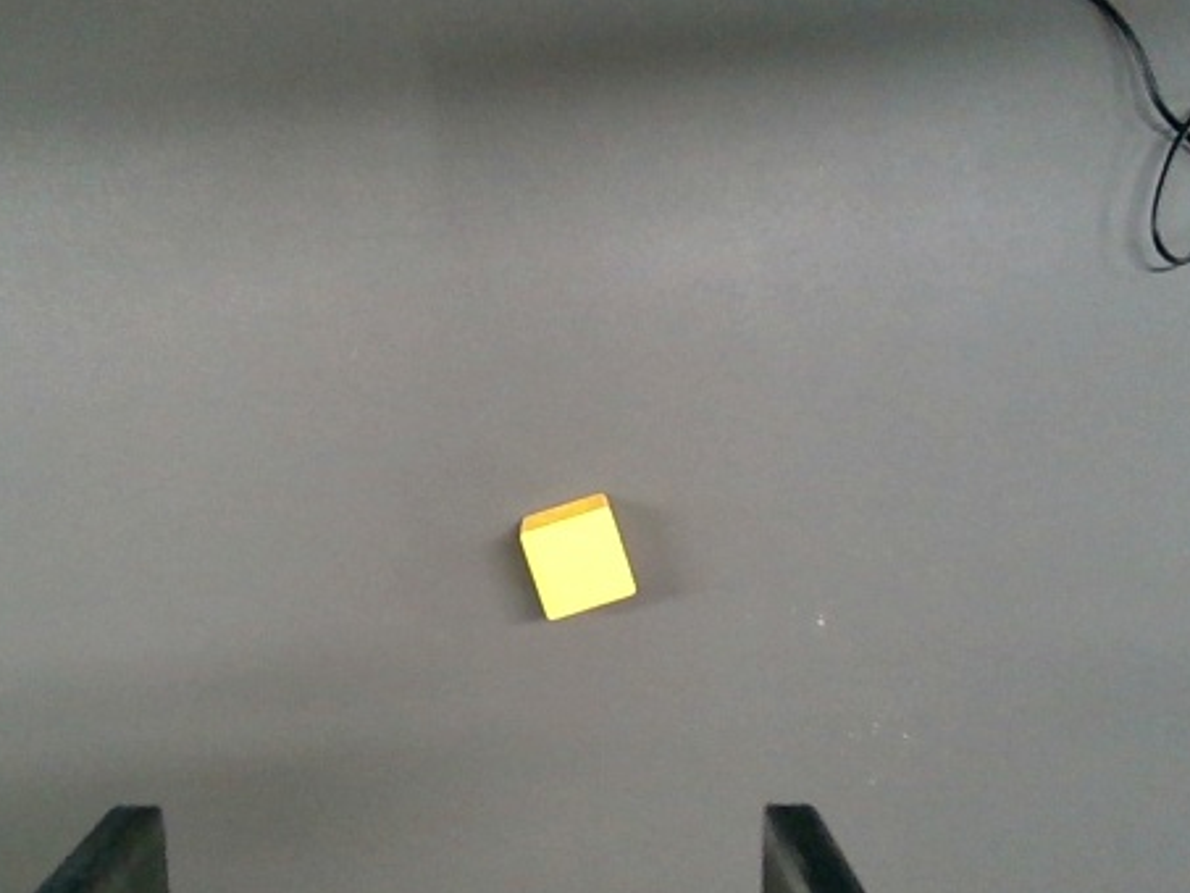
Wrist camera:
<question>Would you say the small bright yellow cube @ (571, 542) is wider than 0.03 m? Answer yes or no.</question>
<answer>yes</answer>
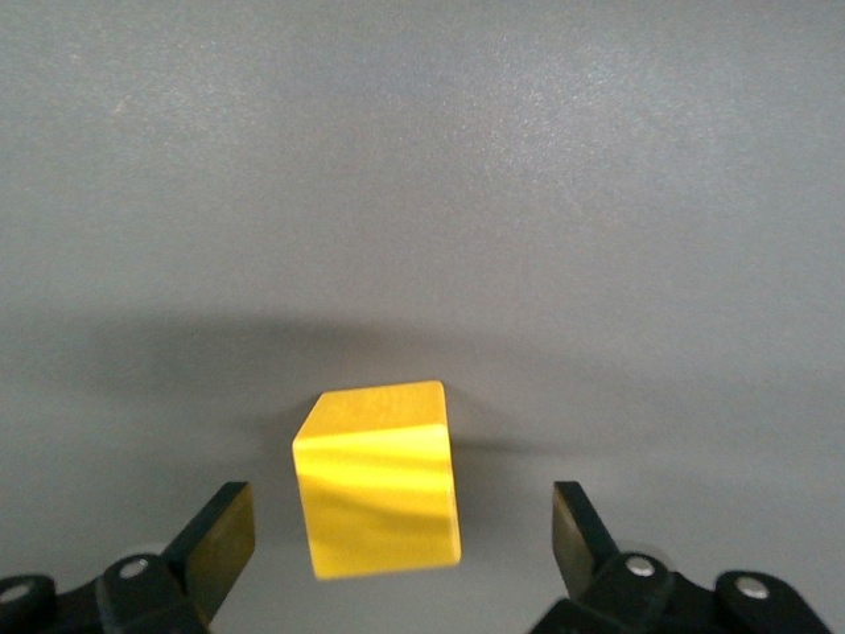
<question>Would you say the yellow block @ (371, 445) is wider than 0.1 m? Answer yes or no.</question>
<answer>no</answer>
